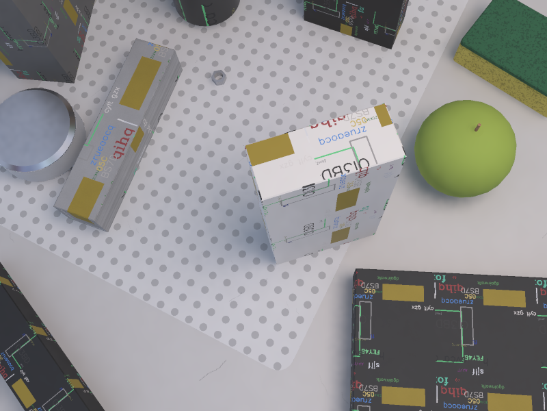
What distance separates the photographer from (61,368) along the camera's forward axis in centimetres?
48.6

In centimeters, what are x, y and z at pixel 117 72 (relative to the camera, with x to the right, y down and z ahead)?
(-15.7, -13.3, 60.6)

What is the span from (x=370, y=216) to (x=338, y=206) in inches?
2.52

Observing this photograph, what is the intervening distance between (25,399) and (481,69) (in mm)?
494

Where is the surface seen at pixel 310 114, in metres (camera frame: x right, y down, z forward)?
(0.036, -0.087, 0.581)

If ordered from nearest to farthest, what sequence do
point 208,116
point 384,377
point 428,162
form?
point 384,377 < point 428,162 < point 208,116

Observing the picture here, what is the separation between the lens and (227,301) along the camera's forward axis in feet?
1.74

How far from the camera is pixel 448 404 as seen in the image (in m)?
0.46

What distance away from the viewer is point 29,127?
55.4 cm

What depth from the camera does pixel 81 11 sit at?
605 mm

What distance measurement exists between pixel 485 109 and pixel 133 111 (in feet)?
1.01

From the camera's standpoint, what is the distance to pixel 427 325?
0.48m

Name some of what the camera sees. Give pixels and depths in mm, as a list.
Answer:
- nut (219,74): 596 mm
- can (39,135): 551 mm
- box (119,135): 542 mm

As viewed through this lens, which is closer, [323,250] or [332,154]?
[332,154]

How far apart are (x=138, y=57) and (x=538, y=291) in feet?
1.34

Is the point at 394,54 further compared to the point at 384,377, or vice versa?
the point at 394,54

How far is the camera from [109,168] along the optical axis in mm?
533

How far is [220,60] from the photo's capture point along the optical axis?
60.4 centimetres
